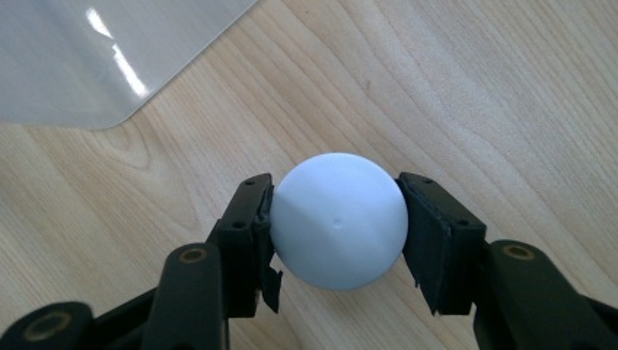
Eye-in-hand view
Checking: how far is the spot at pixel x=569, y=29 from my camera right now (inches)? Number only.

5.3

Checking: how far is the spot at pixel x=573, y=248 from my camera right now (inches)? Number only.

5.4

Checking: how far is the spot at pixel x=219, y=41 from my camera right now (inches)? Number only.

5.7

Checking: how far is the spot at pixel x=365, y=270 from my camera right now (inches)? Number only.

3.3

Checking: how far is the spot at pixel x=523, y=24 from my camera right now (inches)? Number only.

5.3

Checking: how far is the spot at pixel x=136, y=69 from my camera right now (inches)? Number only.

5.8

